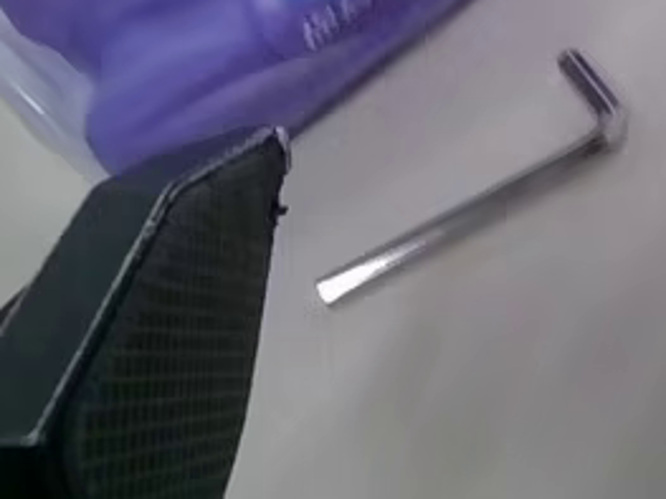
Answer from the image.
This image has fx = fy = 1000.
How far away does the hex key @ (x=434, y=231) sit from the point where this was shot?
It's 19.5 cm away.
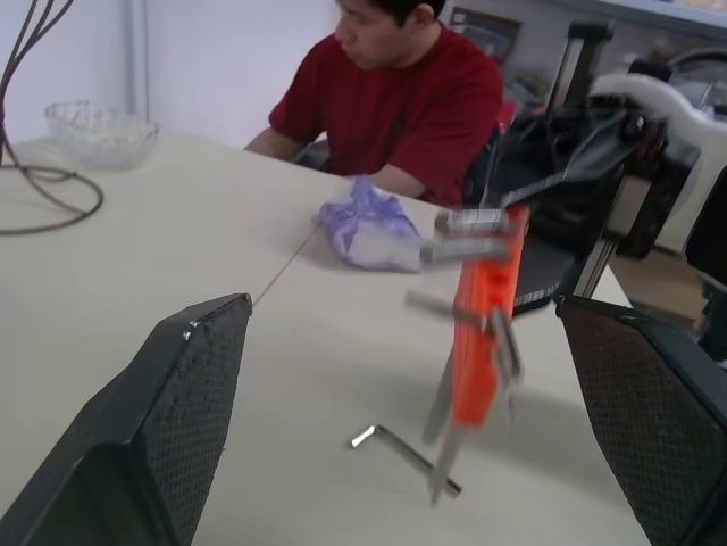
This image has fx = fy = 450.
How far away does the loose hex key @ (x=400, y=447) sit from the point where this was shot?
It's 27.9 cm away.
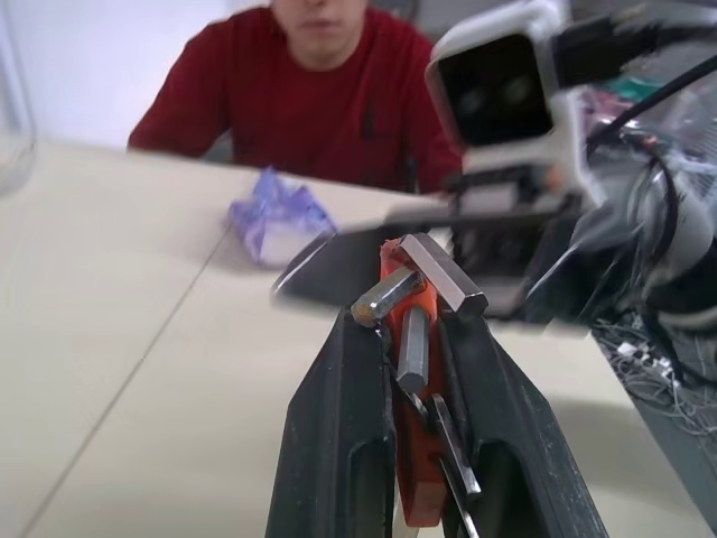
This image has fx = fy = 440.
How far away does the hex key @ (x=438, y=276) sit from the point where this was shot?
It's 8.4 cm away.
